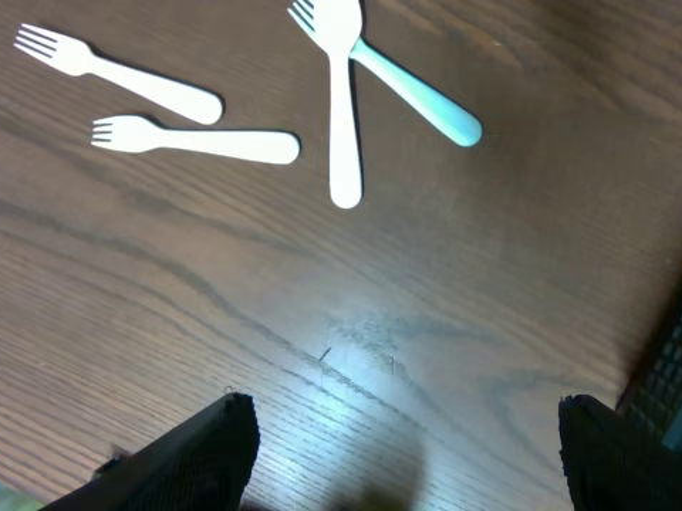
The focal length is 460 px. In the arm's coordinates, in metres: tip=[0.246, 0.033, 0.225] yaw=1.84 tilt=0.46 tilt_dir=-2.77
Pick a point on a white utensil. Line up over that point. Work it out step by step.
White utensil: at (63, 51)
Spot straight below the gripper: (417, 302)
Offset right in the picture ≈ -0.269 m
Offset up in the picture ≈ 0.184 m
Picture right, in the arm's axes = (cos(yaw), sin(yaw)) = (cos(1.84), sin(1.84)) = (-0.266, 0.964)
Picture up, in the arm's axes = (-sin(yaw), cos(yaw)) = (-0.964, -0.266)
Move = offset right * picture right + offset up * picture up = -0.269 * (-0.266, 0.964) + 0.184 * (-0.964, -0.266) = (-0.106, -0.308) m
Target = tip + move = (0.246, 0.033) + (-0.106, -0.308) = (0.140, -0.275) m
Length of the move = sqrt((-0.106)^2 + (-0.308)^2) = 0.326 m
Lined up already (within 0.02 m)? 0.326 >= 0.02, so no
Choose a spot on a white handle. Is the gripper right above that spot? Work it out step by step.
White handle: at (448, 115)
Spot straight below the gripper: (417, 302)
Offset right in the picture ≈ 0.021 m
Offset up in the picture ≈ 0.132 m
Picture right, in the arm's axes = (cos(yaw), sin(yaw)) = (cos(1.84), sin(1.84)) = (-0.266, 0.964)
Picture up, in the arm's axes = (-sin(yaw), cos(yaw)) = (-0.964, -0.266)
Move = offset right * picture right + offset up * picture up = 0.021 * (-0.266, 0.964) + 0.132 * (-0.964, -0.266) = (-0.133, -0.015) m
Target = tip + move = (0.246, 0.033) + (-0.133, -0.015) = (0.113, 0.018) m
Length of the move = sqrt((-0.133)^2 + (-0.015)^2) = 0.134 m
Lined up (within 0.02 m)? 0.134 >= 0.02, so no
